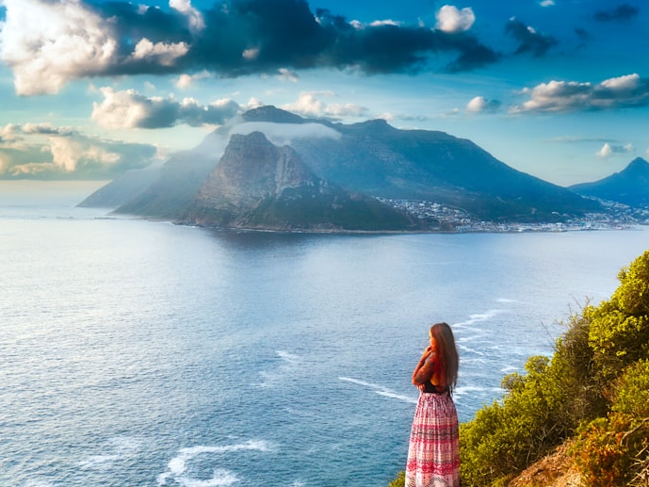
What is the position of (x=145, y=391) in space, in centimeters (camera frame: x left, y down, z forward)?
(2299, 1900, 7895)

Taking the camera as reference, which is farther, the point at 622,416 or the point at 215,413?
the point at 215,413

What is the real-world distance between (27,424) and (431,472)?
67.8 m

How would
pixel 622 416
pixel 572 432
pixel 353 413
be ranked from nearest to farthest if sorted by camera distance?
1. pixel 622 416
2. pixel 572 432
3. pixel 353 413

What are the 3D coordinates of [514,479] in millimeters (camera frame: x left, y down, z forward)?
(-4656, 5790, 15067)

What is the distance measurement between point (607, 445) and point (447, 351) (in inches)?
137

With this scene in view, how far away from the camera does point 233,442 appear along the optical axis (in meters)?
64.5

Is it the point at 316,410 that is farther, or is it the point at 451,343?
the point at 316,410

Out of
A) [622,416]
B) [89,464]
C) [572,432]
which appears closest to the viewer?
[622,416]

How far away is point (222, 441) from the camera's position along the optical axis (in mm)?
64797

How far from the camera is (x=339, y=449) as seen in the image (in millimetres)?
62002

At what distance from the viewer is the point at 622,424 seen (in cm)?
1114

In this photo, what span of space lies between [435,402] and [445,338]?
1624mm

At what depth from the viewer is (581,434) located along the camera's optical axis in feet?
43.5

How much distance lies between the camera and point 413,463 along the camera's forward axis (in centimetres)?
1425

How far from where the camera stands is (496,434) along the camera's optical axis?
16.9 metres

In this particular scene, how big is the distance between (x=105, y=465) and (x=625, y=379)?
185ft

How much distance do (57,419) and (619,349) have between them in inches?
2697

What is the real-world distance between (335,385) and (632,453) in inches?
2757

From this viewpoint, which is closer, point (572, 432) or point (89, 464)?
point (572, 432)

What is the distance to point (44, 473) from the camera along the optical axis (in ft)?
193

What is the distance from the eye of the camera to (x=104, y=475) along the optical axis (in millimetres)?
58031

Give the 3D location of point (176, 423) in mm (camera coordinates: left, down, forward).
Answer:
(16611, 20216, 69030)
